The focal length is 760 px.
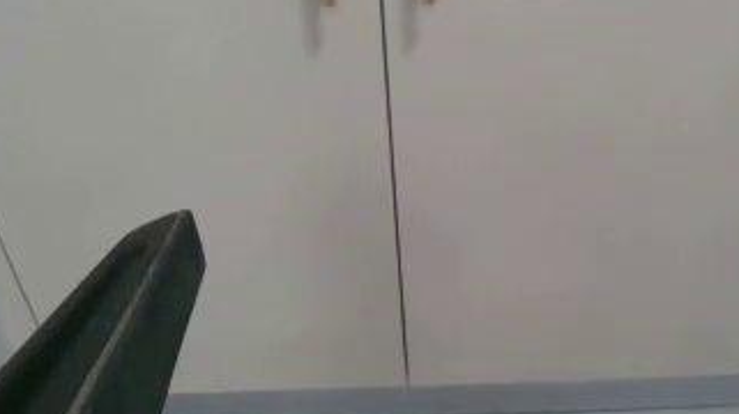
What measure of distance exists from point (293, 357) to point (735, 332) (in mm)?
528

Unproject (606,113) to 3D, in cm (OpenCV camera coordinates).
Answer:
(22.7, -8.8, 71.6)

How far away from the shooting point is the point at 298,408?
3.247 feet

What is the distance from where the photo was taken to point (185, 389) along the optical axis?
3.038 ft

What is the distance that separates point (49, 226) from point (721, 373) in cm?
78.9

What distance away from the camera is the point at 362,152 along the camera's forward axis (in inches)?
29.37

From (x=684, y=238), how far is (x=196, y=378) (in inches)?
23.03

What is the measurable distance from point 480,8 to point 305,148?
21.1 cm

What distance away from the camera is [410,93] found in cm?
71.1

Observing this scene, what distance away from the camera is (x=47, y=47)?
2.282 feet

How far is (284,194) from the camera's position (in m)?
0.773

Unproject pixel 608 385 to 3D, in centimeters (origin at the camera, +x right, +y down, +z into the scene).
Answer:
(32.2, 23.9, 98.0)

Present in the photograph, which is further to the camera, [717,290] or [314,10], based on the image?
[717,290]

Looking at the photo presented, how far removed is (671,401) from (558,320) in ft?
0.887

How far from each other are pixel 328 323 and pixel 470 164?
0.257 m

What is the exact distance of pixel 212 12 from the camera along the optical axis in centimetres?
67.5

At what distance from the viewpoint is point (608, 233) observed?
2.595 feet

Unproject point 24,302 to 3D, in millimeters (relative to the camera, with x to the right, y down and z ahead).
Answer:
(-373, 106, 850)

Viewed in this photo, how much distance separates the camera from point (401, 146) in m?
0.740

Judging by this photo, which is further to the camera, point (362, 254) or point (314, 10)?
point (362, 254)
